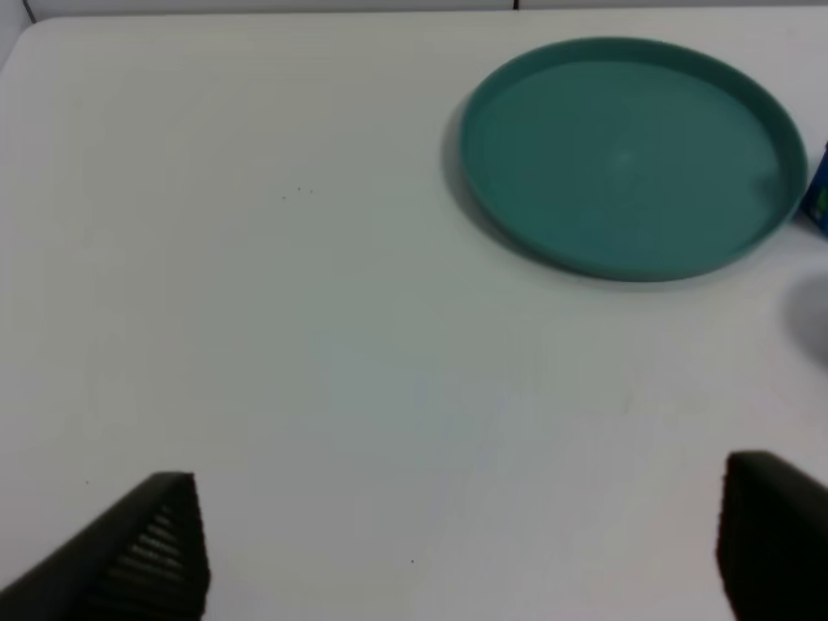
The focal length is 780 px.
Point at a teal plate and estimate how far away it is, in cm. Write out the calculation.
Position in the image: (630, 158)
Endpoints: (461, 159), (805, 159)
Size in pixels = 805 − 461 = 344 px
Actual size ≈ 20.0 cm
Distance from the camera = focal length × actual size ÷ size in pixels = 780 × 20.0 ÷ 344 = 45.3 cm
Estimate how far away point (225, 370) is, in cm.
38.5
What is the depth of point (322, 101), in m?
0.528
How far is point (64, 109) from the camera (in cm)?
52.7
